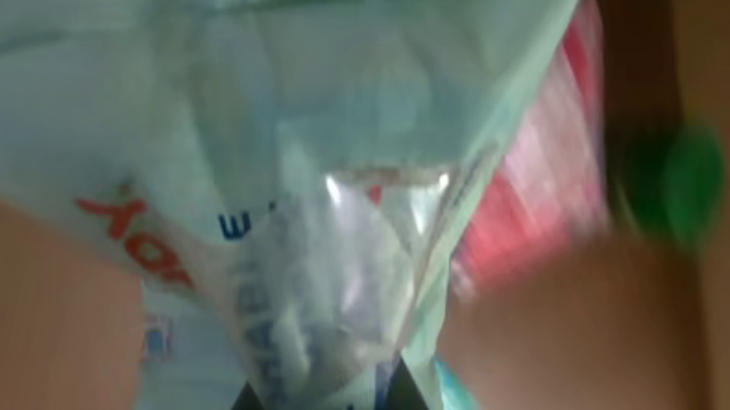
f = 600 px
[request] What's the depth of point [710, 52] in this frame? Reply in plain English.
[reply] Maybe 46.4 cm.
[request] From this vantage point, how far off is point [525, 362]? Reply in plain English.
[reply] It's about 42.1 cm away.
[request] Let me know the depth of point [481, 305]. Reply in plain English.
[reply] 38.5 cm, roughly.
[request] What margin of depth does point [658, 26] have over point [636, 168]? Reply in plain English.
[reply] Roughly 11.5 cm farther from the camera.
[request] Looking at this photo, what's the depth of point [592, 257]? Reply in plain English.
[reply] I'd estimate 45.0 cm.
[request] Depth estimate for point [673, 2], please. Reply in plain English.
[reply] That's 46.8 cm.
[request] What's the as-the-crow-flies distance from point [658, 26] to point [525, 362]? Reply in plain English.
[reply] Estimated: 27.3 cm.
